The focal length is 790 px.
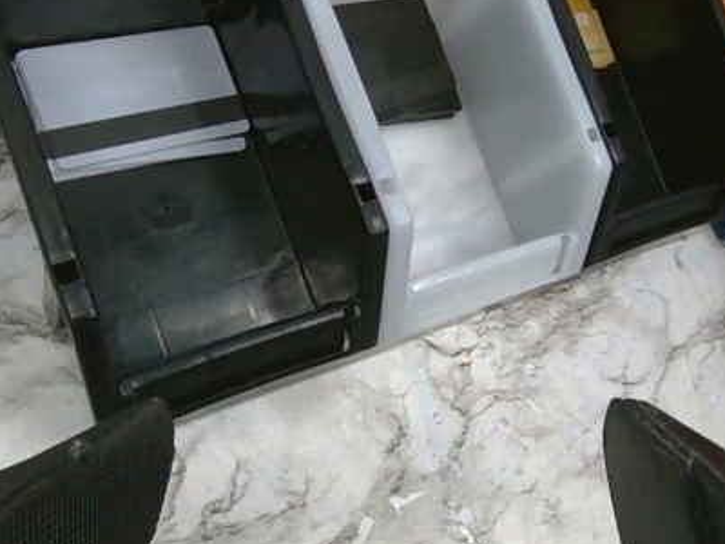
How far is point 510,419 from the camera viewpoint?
15.55 inches

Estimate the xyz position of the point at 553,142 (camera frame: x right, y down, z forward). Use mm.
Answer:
(92, -62, 375)

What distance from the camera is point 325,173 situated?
1.048ft

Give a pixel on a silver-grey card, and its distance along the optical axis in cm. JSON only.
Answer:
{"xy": [125, 91], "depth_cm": 35.7}

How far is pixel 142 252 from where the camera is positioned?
1.132 ft

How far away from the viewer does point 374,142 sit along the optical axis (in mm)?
312

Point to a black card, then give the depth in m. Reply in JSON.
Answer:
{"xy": [399, 55], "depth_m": 0.412}

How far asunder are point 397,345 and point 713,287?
220mm

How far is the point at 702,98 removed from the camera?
1.432 feet

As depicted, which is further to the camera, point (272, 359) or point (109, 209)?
point (109, 209)

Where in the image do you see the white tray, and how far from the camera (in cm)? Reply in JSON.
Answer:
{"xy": [521, 73], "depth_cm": 38.3}

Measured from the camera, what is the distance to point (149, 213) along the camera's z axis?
0.351 meters

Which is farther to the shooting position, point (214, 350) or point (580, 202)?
point (580, 202)

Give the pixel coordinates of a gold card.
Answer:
(582,22)

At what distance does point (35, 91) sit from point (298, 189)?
0.377 feet

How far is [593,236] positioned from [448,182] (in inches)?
3.21

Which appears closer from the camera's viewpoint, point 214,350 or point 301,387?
point 214,350

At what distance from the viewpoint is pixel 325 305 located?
340 mm

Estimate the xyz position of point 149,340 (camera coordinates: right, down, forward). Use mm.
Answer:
(-89, 29, 338)

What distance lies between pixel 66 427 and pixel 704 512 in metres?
0.279

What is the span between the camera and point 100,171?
1.136ft
